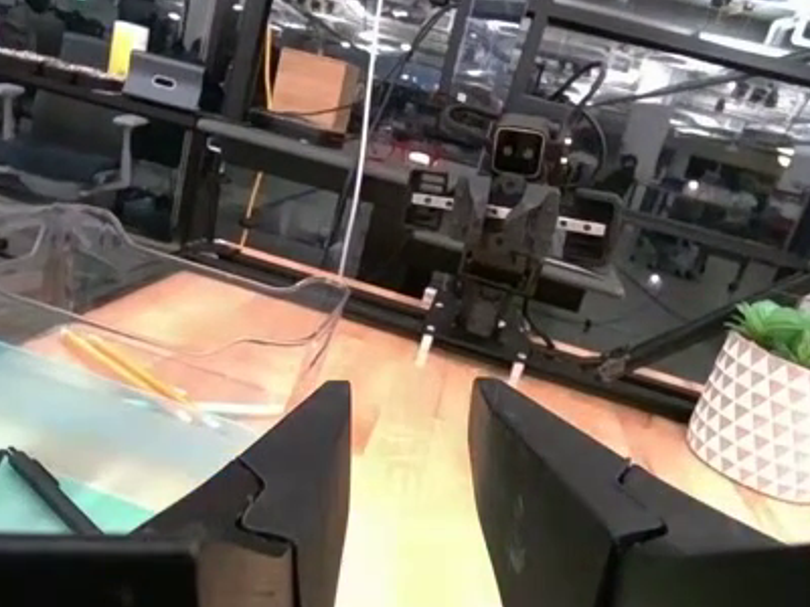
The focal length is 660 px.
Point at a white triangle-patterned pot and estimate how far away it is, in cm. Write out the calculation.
Position in the image: (778, 419)
Edges: (753, 489), (799, 366)
Size in pixels = sqrt((799 - 753)**2 + (489 - 366)**2) = 131 px
Real size ~ 12.2 cm
Depth = focal length * real size / size in pixels = 660 * 12.2 / 131 = 61.5 cm
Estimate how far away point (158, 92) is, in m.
1.958
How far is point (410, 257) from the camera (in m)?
1.116
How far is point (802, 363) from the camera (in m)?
0.589
